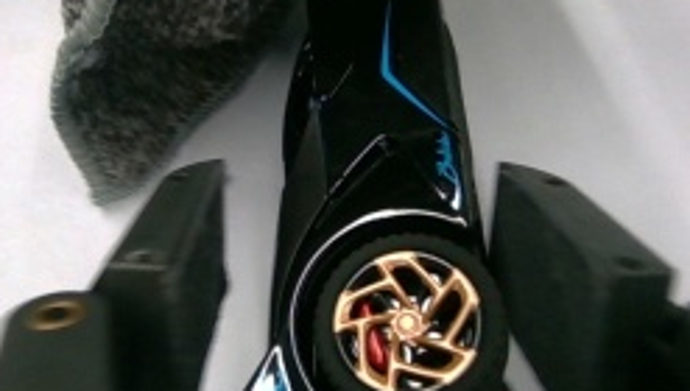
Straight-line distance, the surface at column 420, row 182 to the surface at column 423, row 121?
0.01 m
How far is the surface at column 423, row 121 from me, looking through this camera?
0.10 m
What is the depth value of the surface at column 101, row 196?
0.15 m
